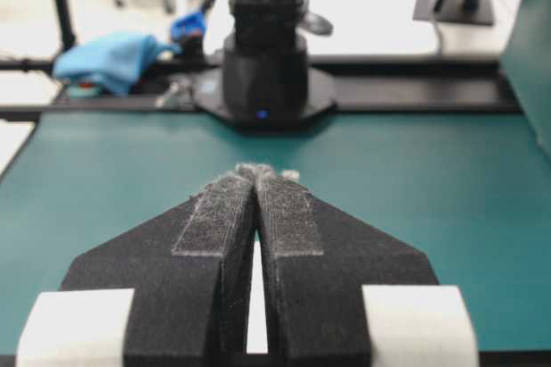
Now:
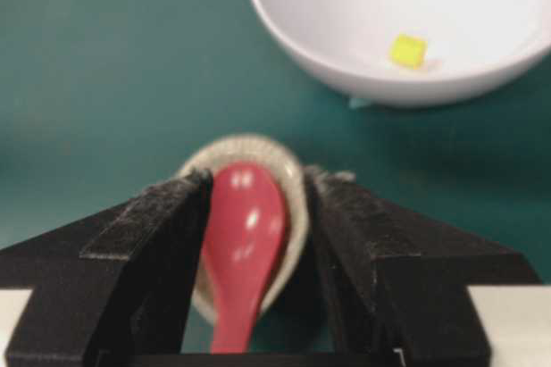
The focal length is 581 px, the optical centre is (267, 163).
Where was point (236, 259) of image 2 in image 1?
out of view
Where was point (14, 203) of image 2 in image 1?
out of view
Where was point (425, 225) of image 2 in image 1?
on the gripper
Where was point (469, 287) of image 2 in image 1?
on the gripper
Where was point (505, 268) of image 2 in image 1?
on the gripper
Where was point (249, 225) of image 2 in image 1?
out of view
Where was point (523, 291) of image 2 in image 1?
on the gripper
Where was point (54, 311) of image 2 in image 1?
on the gripper
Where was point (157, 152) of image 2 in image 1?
out of view
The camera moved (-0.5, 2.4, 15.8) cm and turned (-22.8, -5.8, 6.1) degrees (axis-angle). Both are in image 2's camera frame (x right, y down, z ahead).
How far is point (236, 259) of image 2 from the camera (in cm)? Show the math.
In image 1: out of view, so can't triangulate
Depth ≈ 23.6 cm
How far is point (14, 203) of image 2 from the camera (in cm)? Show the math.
In image 1: out of view, so can't triangulate
Depth ≈ 30.0 cm
